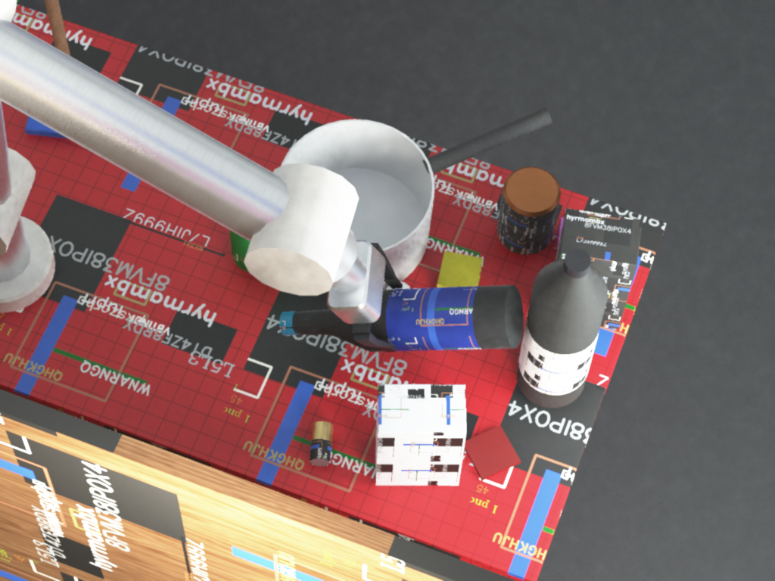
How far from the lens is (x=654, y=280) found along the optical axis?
320.3 cm

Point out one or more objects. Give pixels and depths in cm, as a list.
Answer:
- box (420, 434): 223.7 cm
- tile (491, 452): 239.4 cm

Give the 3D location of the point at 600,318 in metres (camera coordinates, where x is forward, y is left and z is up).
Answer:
(2.249, -0.249, -0.032)

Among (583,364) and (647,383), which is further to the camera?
(647,383)

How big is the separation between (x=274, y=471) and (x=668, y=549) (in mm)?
851

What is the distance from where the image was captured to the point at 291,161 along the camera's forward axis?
8.145ft

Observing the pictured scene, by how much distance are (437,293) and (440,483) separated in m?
0.241

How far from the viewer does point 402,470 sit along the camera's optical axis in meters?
2.334

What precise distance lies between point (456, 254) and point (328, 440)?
0.979 ft

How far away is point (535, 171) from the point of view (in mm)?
2464

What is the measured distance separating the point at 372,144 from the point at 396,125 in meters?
0.810

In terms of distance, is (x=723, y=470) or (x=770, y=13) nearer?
(x=723, y=470)

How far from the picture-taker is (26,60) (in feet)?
6.557

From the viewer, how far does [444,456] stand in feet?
7.534

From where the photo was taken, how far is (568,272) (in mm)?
2180

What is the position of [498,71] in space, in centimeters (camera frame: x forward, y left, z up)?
(338.9, -19.5, 38.6)

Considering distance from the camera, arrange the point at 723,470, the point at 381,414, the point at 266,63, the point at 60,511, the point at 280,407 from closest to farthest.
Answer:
1. the point at 60,511
2. the point at 381,414
3. the point at 280,407
4. the point at 723,470
5. the point at 266,63

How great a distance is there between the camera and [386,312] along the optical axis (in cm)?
232.3
